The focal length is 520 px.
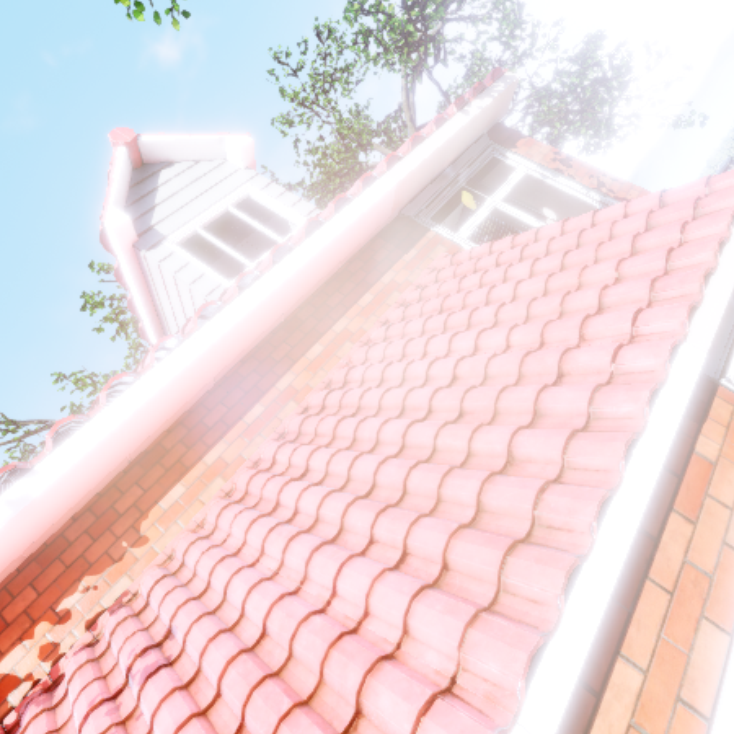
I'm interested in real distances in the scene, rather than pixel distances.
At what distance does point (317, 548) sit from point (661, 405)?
6.45 ft

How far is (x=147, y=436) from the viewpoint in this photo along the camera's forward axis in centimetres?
455

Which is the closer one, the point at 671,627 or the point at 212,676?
the point at 671,627

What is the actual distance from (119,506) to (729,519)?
418cm

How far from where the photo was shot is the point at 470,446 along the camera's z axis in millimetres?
3066

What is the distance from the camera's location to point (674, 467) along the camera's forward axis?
9.10 ft

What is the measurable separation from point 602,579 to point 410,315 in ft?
11.4

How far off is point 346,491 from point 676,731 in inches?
75.9

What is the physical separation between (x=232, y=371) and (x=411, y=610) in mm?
3315

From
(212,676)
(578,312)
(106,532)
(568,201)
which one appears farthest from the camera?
(568,201)

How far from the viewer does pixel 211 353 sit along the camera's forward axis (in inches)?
182

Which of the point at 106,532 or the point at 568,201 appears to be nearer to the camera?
the point at 106,532

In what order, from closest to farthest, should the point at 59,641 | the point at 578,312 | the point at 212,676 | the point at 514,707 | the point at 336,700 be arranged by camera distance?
the point at 514,707 → the point at 336,700 → the point at 212,676 → the point at 578,312 → the point at 59,641

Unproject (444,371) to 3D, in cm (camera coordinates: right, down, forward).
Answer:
(56, 1, 390)

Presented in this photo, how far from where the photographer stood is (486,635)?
2083 millimetres

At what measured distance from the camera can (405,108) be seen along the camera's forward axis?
630 inches

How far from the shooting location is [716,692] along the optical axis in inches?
89.8

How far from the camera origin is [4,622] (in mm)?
3862

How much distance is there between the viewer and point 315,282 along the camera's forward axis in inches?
223

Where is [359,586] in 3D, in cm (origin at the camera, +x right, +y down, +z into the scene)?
(-5, 106, 266)

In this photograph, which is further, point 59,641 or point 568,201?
point 568,201

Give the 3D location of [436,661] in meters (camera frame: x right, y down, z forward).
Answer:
(0.26, 1.14, 2.18)

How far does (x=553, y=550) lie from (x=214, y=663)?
1.84 metres
